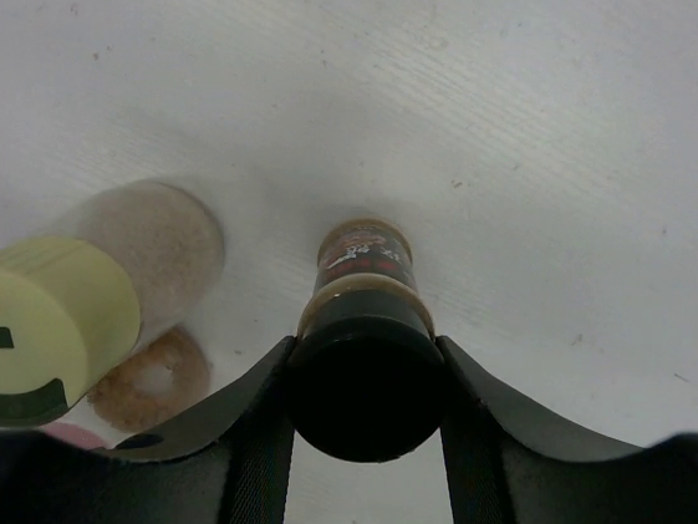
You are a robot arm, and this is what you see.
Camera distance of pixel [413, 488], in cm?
26.6 cm.
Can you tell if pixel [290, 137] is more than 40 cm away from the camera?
No.
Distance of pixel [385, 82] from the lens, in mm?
203 mm.
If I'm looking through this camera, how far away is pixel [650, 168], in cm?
21.0 cm.
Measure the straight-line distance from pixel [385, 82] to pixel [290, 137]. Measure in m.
0.046 m.
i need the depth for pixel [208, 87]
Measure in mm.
206 mm.
